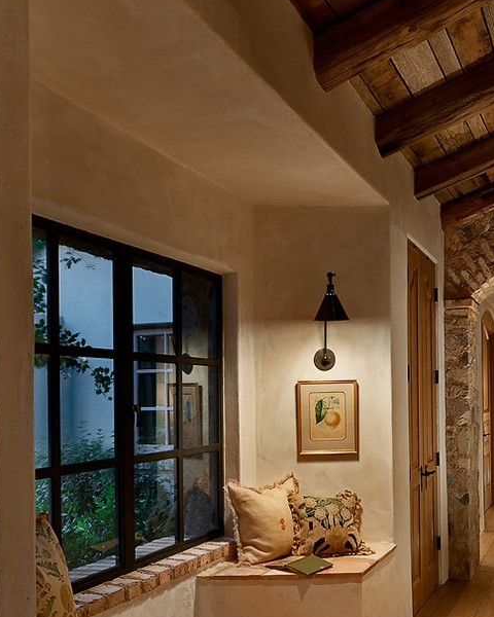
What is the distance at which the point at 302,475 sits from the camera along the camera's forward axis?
359 centimetres

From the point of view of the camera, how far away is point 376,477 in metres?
3.53

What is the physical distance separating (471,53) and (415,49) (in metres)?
0.31

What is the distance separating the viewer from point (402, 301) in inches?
153

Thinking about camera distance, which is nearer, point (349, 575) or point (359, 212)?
point (349, 575)

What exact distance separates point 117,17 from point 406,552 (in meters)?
3.03

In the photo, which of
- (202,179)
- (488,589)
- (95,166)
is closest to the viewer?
(95,166)

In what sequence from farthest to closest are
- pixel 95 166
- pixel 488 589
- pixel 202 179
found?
pixel 488 589
pixel 202 179
pixel 95 166

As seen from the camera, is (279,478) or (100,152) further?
(279,478)

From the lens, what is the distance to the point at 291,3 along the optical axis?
257 cm

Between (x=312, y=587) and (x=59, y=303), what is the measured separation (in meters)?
1.66

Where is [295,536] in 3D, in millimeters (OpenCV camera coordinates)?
(239, 1125, 3342)

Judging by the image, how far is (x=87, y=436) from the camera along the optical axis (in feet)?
8.73

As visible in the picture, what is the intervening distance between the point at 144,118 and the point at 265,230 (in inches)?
50.2

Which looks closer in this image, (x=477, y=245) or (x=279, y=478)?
(x=279, y=478)

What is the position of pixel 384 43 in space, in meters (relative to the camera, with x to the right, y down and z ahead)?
(0.51, -0.97, 2.66)

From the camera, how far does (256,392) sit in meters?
3.70

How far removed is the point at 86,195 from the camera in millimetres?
2582

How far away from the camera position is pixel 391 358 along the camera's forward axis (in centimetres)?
359

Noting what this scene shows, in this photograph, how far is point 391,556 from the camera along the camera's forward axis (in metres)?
3.46

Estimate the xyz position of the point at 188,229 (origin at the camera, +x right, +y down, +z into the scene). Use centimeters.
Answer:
(-25, -34, 319)

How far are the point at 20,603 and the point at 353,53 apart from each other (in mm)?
2238

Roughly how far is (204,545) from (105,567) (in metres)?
0.66
